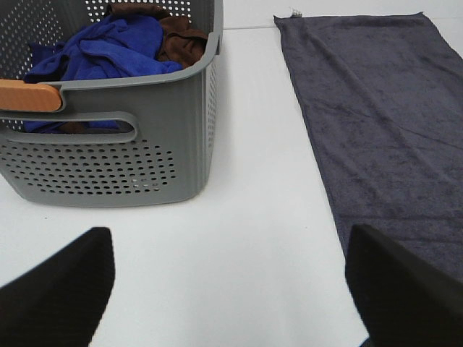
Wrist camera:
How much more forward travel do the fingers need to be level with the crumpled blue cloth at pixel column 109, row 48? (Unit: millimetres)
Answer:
399 mm
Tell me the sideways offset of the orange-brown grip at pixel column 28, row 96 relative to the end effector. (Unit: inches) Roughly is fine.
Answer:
left: 6 in
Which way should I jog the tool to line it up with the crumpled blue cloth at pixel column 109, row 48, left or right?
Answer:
left
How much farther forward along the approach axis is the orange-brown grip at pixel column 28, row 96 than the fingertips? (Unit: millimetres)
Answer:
175 mm
